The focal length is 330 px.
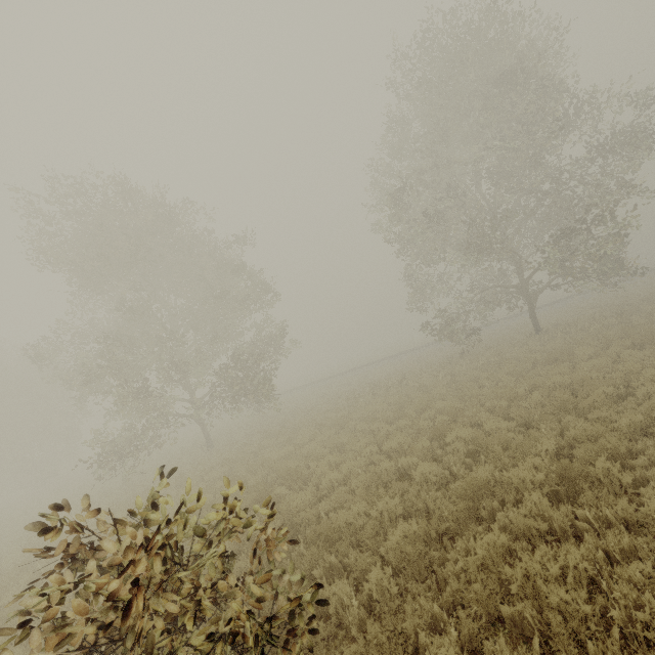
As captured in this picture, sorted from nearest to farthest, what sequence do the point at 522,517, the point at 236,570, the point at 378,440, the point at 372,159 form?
the point at 522,517, the point at 236,570, the point at 378,440, the point at 372,159

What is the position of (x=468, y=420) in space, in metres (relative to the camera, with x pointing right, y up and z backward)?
(4.26, -2.80, -9.91)

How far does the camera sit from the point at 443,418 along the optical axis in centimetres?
1088

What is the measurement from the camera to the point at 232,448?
18.6m

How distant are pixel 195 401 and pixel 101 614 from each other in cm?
1766

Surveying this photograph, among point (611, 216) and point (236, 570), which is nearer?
point (236, 570)

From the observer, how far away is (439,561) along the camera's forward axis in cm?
510

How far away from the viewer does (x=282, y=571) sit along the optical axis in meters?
4.08

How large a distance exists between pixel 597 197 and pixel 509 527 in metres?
18.0

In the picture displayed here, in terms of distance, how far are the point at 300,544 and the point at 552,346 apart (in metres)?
15.3

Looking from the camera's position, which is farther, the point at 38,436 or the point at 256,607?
the point at 38,436

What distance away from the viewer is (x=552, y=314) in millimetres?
28094

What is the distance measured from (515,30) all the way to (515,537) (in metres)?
21.0

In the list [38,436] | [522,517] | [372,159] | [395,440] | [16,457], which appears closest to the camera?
[522,517]

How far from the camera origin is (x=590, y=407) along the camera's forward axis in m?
7.98

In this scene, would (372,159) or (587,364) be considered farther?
(372,159)

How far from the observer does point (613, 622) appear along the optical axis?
3.56 m

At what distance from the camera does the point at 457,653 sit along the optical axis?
3568mm

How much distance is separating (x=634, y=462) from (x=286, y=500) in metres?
7.68

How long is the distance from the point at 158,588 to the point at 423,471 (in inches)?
249

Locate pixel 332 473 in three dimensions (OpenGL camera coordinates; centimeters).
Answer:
(13, -401, -900)

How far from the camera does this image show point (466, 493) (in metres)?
6.03
